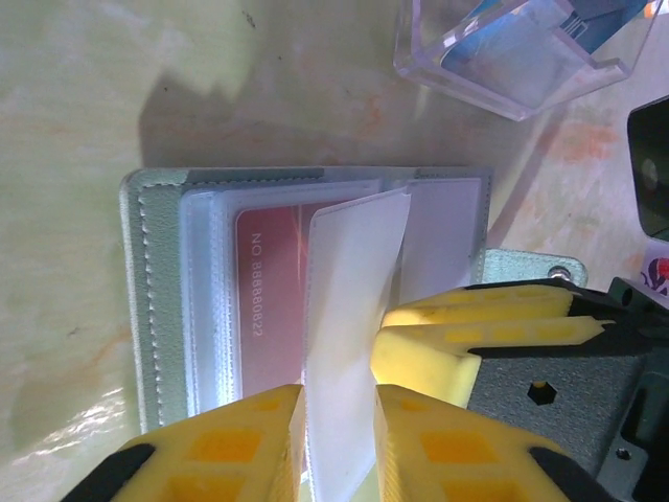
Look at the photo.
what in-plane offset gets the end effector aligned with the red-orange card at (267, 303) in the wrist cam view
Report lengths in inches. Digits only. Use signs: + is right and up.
-0.7, +0.3
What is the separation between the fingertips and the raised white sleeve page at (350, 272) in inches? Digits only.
1.6
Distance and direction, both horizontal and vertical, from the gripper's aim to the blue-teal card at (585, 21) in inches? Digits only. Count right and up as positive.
+3.7, +2.9
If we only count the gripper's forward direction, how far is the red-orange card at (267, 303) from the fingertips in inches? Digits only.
0.7
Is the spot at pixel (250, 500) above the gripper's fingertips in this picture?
no
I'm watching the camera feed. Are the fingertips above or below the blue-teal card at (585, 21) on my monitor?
below
